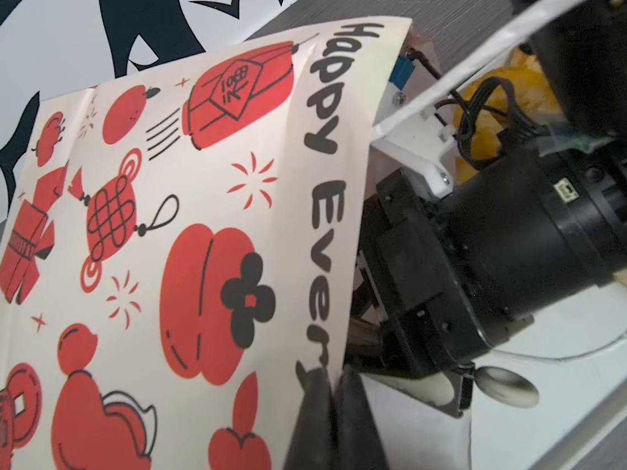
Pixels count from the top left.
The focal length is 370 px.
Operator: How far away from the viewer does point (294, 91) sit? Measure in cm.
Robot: ~12.9 cm
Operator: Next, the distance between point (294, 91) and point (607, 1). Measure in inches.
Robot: ~3.6 in
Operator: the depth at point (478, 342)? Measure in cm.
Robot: ~11.8 cm
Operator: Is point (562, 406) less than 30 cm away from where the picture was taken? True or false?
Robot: true
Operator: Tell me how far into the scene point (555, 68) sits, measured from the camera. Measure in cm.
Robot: ~9.3 cm
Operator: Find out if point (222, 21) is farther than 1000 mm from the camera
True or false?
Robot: false
